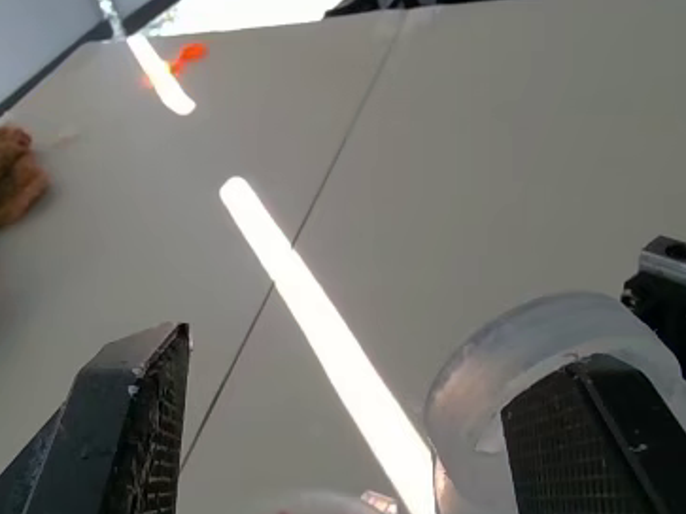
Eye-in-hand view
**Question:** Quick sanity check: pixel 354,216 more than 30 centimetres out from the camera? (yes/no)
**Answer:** Yes

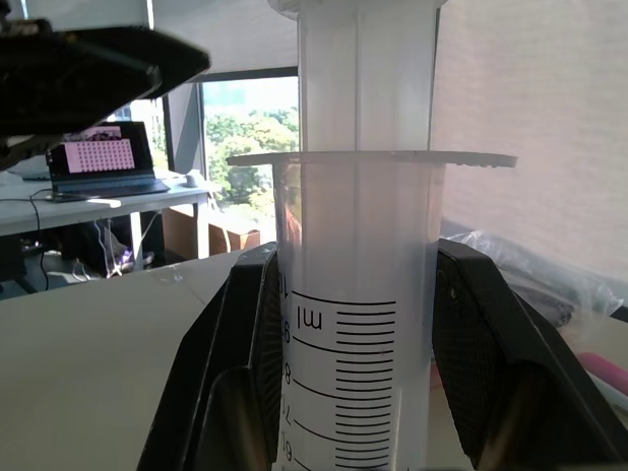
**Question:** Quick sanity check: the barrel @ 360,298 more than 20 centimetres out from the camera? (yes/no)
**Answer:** No

